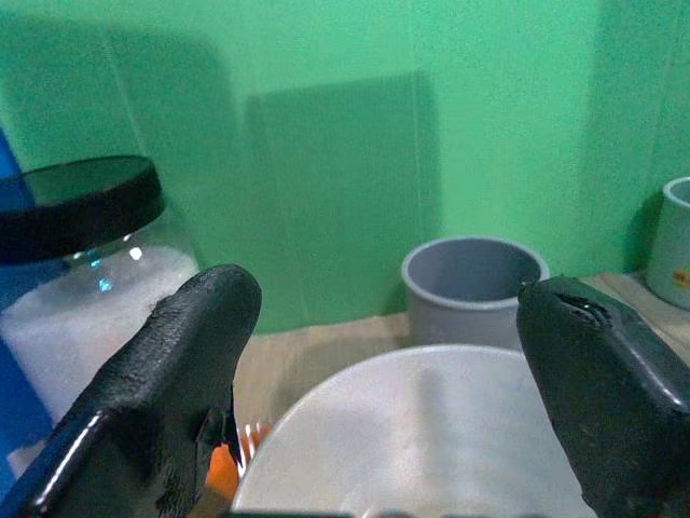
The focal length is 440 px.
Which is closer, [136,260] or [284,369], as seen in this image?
[136,260]

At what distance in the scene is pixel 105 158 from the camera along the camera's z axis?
274mm

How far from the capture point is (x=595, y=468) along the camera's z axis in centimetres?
7.4

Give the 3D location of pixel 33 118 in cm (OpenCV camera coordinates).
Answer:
(-19.3, -8.7, 27.0)

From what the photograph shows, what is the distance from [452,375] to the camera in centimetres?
22.2

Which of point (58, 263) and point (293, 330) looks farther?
point (293, 330)

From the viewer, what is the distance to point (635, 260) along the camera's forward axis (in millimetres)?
389

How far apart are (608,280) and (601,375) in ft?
1.19

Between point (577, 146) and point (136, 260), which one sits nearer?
point (136, 260)

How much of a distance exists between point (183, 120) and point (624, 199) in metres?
0.34

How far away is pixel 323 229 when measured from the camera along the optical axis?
1.090ft

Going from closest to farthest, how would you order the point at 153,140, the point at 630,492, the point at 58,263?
1. the point at 630,492
2. the point at 58,263
3. the point at 153,140

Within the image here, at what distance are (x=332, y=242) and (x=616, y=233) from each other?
24.4cm

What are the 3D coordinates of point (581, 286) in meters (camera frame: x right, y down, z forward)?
(0.046, 0.005, 0.085)

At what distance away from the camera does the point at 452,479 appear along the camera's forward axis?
217mm

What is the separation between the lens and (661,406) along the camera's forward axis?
60 mm

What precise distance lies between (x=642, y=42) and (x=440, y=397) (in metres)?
0.28

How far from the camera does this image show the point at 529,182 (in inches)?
13.40

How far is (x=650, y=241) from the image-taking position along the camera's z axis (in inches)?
15.00

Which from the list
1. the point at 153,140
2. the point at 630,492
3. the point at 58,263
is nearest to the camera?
the point at 630,492

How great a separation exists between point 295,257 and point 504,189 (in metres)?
0.17

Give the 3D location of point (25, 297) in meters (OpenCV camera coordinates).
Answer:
(-0.158, 0.019, 0.215)

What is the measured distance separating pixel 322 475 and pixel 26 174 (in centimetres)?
24.0
